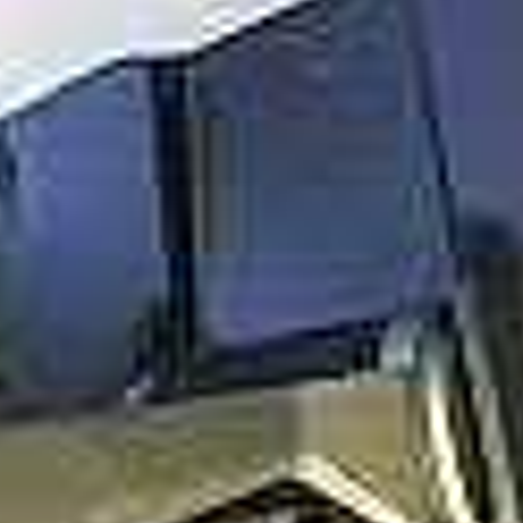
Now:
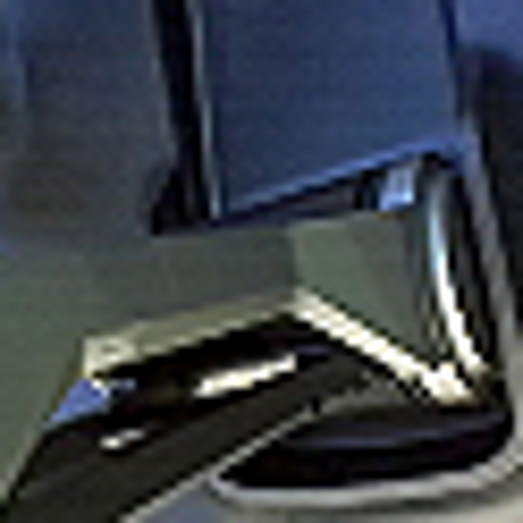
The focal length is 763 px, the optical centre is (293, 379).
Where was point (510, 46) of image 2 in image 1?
[505, 217]
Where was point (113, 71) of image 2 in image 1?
[114, 210]
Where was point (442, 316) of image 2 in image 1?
[442, 485]
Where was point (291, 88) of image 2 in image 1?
[287, 239]
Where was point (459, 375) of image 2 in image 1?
out of view
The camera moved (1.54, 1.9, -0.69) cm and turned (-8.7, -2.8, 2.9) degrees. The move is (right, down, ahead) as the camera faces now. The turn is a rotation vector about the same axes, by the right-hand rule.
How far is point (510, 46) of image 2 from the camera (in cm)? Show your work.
Same point in image 1: (505, 217)
Lens distortion: small
Without the rotation = (505, 217) rotated by (8.7, 2.8, -2.9) degrees = (545, 75)
Disparity in x = 545 − 510 = 35 px
Pixels from centre = 545 − 293 = 252 px
Depth = (focal length × move right − pixels from centre × move ahead) / disparity = (763 × 1.54 − 252 × (-0.69)) / 35 = (1175.02 − (-173.88)) / 35 = 1348.9 / 35 = 38.5 cm
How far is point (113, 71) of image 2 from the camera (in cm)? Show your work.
Same point in image 1: (114, 210)
Lens distortion: small
Without the rotation = (114, 210) rotated by (8.7, 2.8, -2.9) degrees = (134, 95)
Disparity in y = 95 − 71 = 24 px
Pixels from centre = 95 − 379 = -284 px
Depth = (focal length × move down − pixels from centre × move ahead) / disparity = (763 × 1.9 − (-284) × (-0.69)) / 24 = (1449.7 − 195.96) / 24 = 1253.74 / 24 = 52.2 cm
